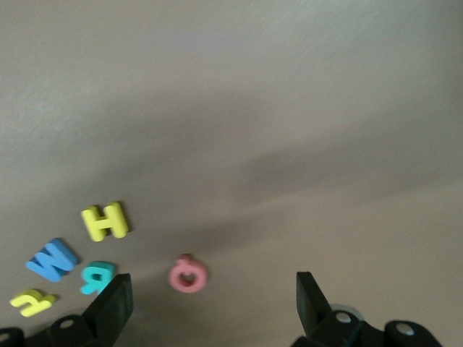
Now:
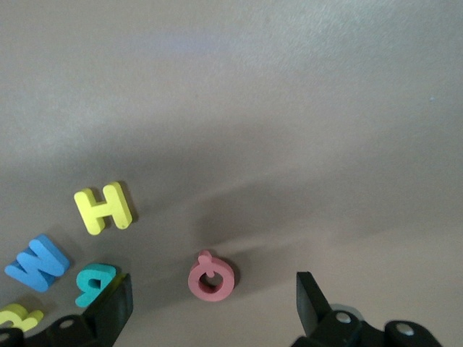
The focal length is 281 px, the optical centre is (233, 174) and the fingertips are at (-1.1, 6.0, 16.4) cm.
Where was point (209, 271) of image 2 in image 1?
[187, 270]
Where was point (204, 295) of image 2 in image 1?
[182, 288]
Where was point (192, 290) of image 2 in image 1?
[172, 285]
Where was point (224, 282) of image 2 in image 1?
[199, 278]
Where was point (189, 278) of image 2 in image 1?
[170, 276]
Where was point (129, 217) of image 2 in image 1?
[126, 229]
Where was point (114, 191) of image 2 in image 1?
[114, 210]
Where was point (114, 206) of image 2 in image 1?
[114, 221]
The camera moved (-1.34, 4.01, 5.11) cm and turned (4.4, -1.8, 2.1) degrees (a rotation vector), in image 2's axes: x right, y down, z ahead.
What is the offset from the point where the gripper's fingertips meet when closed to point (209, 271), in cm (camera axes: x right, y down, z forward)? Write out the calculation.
Match in image 1: (187, 270)
Lens distortion: small
Corrected for the turn = (187, 270) rotated by (-4.4, 1.8, -2.1) degrees = (199, 296)
Shift in y = 296 - 271 = 25 px
Pixels from centre = 296 - 174 = 122 px
Depth = (focal length * move down - pixels from centre * move ahead) / shift = (281 * 4.01 - 122 * 5.11) / 25 = (1126.81 - 623.42) / 25 = 503.39 / 25 = 20.1 cm
Right of the camera = (x - centre x) * depth / focal length = (209 - 233) * 20.1 / 281 = -1.7 cm
Down from the camera = (y - centre y) * depth / focal length = (271 - 174) * 20.1 / 281 = 6.9 cm
Offset = (right, down, depth) - fingertips = (-1.7, 6.9, 20.1) - (-1.1, 6.0, 16.4) = (-0.6, 0.9, 3.7) cm
If I closed now, would that point be between the fingertips? no
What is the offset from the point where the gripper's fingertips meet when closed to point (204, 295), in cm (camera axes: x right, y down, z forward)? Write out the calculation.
Match in image 1: (182, 288)
Lens distortion: small
Corrected for the turn = (182, 288) rotated by (-4.4, 1.8, -2.1) degrees = (194, 315)
Shift in y = 315 - 295 = 20 px
Pixels from centre = 315 - 174 = 141 px
Depth = (focal length * move down - pixels from centre * move ahead) / shift = (281 * 4.01 - 141 * 5.11) / 20 = (1126.81 - 720.51) / 20 = 406.3 / 20 = 20.3 cm
Right of the camera = (x - centre x) * depth / focal length = (204 - 233) * 20.3 / 281 = -2.1 cm
Down from the camera = (y - centre y) * depth / focal length = (295 - 174) * 20.3 / 281 = 8.7 cm
Offset = (right, down, depth) - fingertips = (-2.1, 8.7, 20.3) - (-1.1, 6.0, 16.4) = (-1.0, 2.7, 3.9) cm
If I closed now, would that point be between the fingertips? no
